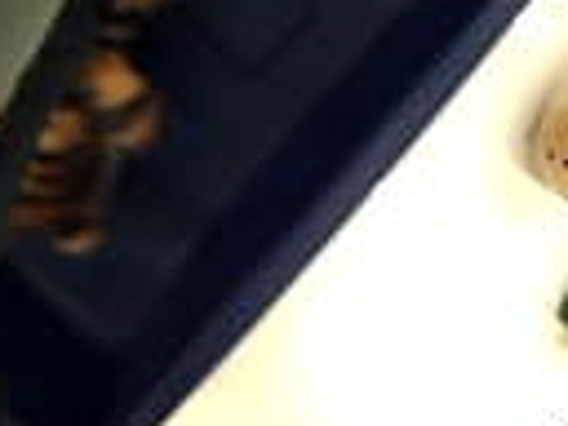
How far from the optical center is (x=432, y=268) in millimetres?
225

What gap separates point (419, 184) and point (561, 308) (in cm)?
20.0

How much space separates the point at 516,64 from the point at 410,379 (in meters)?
0.27

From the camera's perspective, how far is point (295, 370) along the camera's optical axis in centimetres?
25.5

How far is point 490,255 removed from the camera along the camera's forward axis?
22.0 centimetres

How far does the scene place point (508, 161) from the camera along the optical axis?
0.649ft

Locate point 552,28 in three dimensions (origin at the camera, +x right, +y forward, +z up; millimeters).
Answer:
(184, 163, 131)

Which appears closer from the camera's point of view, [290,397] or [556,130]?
[556,130]

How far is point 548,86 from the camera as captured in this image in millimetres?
176

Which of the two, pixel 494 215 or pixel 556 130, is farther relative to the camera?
pixel 494 215

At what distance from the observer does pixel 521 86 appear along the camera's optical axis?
0.18 meters

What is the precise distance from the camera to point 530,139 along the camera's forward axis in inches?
7.47

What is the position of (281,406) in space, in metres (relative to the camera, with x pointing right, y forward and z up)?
(-0.009, 0.268, -0.163)

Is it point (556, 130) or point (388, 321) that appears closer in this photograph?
point (556, 130)

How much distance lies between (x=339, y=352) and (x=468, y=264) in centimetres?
12.0

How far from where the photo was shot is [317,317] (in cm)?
23.8

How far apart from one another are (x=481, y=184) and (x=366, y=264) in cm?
9.9

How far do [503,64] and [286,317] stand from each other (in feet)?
0.77

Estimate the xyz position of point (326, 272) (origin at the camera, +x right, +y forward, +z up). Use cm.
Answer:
(2.7, 22.6, -4.1)

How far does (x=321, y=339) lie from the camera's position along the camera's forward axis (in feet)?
0.80

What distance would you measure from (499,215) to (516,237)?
0.03m
